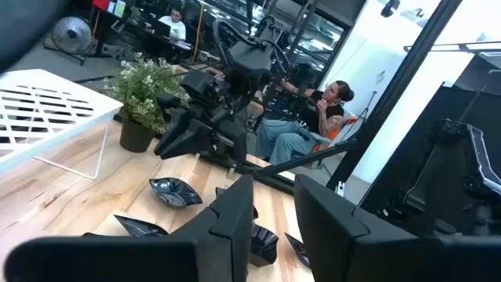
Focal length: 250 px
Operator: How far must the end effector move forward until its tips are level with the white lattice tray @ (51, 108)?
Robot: 9.3 in from the fingertips.
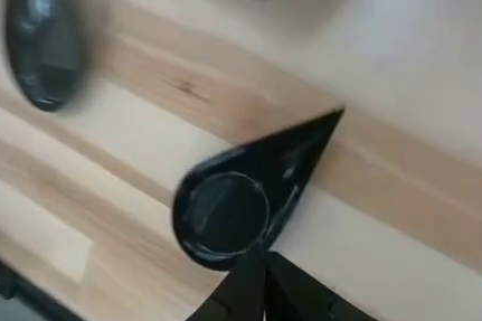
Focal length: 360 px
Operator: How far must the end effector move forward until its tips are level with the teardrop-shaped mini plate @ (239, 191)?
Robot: 2.0 in from the fingertips.
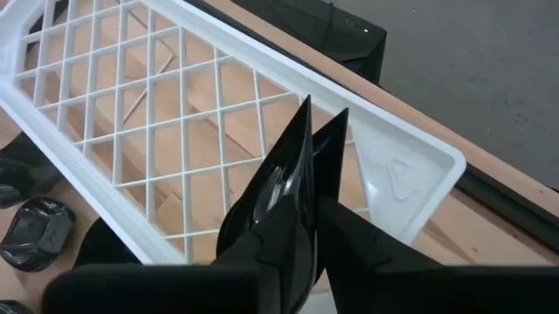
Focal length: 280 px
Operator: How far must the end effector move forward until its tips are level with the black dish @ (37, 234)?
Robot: 7.1 in from the fingertips.
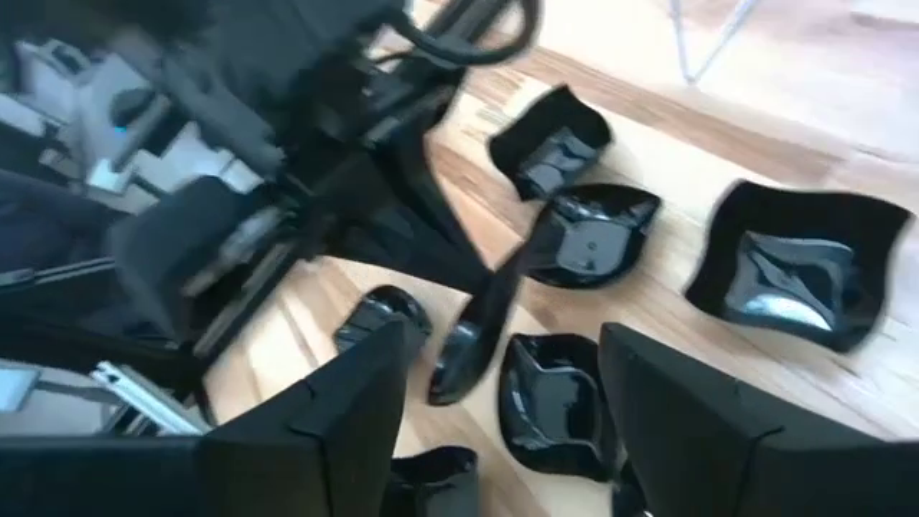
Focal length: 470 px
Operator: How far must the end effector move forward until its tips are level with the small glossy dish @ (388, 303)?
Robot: 10.3 in from the fingertips.
